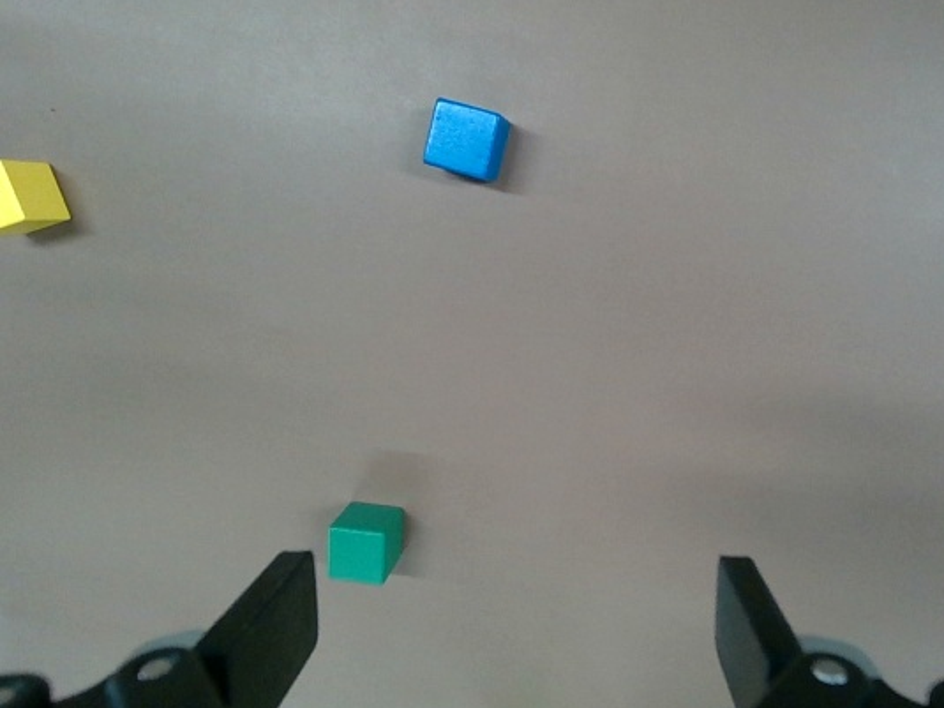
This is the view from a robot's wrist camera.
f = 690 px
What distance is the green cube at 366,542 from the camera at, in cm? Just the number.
57.0
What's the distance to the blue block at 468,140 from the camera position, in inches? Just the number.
19.8
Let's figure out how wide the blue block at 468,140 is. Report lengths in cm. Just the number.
6.1
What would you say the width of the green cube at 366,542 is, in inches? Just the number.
2.6
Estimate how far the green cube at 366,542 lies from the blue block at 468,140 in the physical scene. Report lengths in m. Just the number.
0.339
